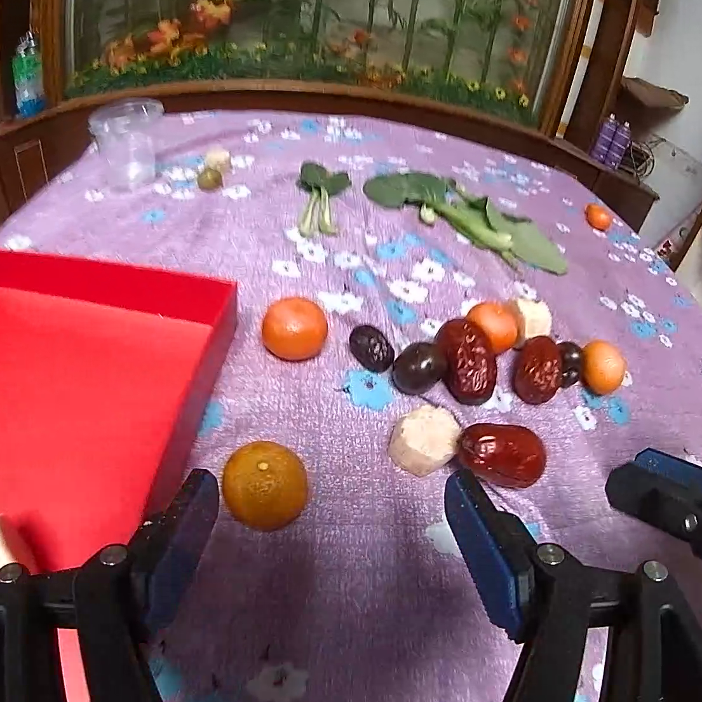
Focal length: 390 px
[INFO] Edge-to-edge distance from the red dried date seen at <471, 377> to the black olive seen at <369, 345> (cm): 2.6
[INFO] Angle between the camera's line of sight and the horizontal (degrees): 45
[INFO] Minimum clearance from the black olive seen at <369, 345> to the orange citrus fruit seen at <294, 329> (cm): 1.5
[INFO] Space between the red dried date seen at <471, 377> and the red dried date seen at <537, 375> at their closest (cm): 2.1
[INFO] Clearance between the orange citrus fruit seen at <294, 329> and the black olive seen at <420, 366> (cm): 3.8
